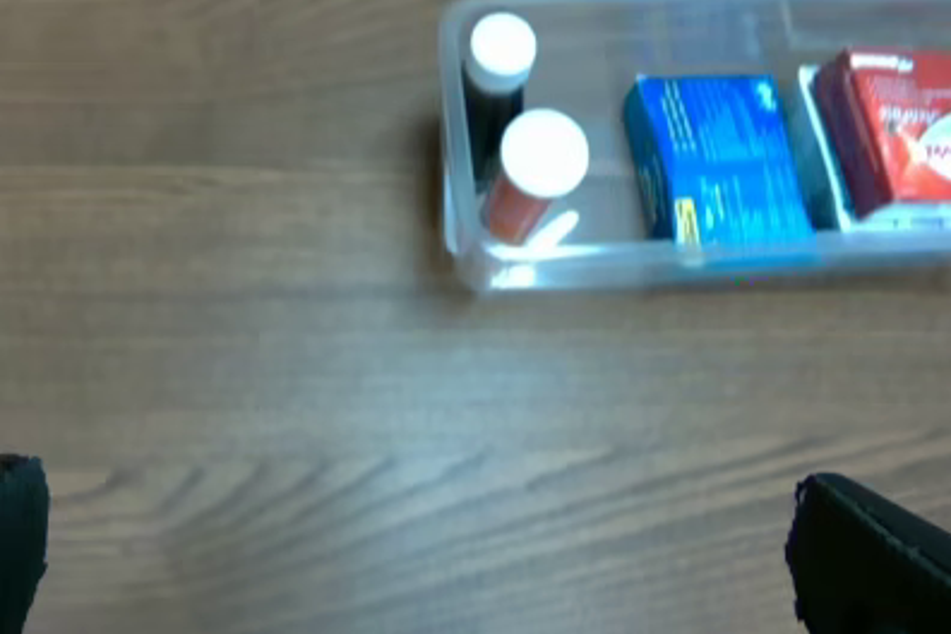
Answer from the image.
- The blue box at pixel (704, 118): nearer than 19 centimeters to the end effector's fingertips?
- No.
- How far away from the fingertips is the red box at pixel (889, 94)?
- 40.4 centimeters.
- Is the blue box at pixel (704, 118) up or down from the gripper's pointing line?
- Down.
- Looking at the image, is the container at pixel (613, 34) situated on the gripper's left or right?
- Right.
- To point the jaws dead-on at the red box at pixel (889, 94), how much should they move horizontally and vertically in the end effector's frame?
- Right: 24.4 centimeters, down: 4.3 centimeters.
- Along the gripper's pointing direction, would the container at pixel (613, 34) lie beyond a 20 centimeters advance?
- Yes.
